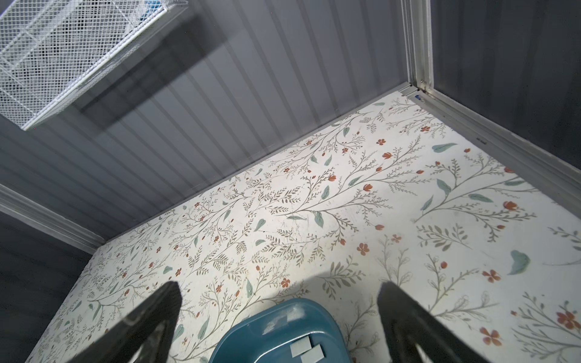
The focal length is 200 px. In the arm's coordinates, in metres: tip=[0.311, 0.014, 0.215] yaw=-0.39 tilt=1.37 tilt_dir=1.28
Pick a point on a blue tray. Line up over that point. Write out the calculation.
Blue tray: pixel (259, 339)
Where the gripper would land: below the image
Gap right in the image ≈ -0.119 m
Gap up in the image ≈ 0.035 m
Image right, in the arm's axes = (cos(yaw), sin(yaw)) = (cos(-0.39), sin(-0.39)) = (0.925, -0.380)
Image up, in the arm's axes = (-sin(yaw), cos(yaw)) = (0.380, 0.925)
Move = gap right × image right + gap up × image up = -0.119 × (0.925, -0.380) + 0.035 × (0.380, 0.925) = (-0.097, 0.078) m
New position = tip + move = (0.311, 0.014) + (-0.097, 0.078) = (0.214, 0.092) m
Length of the move = √((-0.097)² + 0.078²) = 0.124 m
Lined up before moving (within 0.02 m)? 0.124 ≥ 0.02, so no
